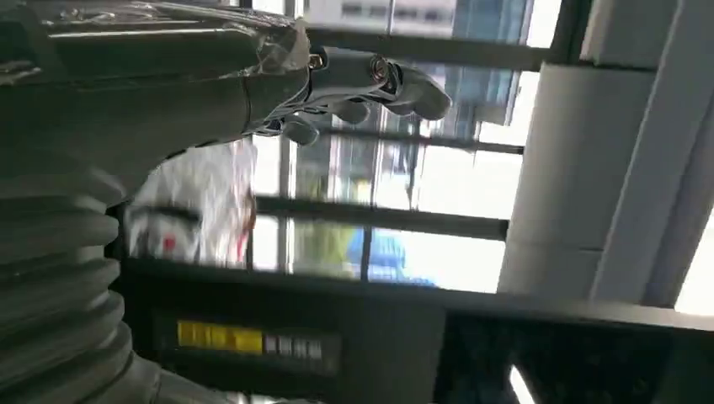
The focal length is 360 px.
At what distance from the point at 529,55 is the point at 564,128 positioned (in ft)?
0.855

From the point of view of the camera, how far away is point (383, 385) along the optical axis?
334 millimetres

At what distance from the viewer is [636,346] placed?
324mm

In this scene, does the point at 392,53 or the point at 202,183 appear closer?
the point at 202,183

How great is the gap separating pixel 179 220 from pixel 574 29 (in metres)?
1.245

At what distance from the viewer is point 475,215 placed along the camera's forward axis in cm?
136.3

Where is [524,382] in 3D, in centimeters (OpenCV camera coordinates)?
(15.0, 16.7, 33.1)

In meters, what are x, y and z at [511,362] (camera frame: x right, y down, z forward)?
(0.136, 0.146, 0.328)

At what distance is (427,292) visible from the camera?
32.9 centimetres

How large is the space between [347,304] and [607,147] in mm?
1192

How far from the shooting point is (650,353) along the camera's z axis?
32.5 centimetres

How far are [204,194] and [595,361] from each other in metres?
0.452

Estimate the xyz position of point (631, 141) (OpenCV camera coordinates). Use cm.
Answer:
(86.3, -19.8, 114.3)

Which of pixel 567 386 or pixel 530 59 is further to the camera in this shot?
pixel 530 59

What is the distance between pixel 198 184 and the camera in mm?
434

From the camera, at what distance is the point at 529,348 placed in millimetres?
326

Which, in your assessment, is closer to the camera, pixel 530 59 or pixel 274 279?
pixel 274 279

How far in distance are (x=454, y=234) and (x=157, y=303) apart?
3.883 feet

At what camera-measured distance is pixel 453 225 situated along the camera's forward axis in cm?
136.9

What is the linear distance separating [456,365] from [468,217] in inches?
42.40

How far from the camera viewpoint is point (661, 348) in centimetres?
32.4
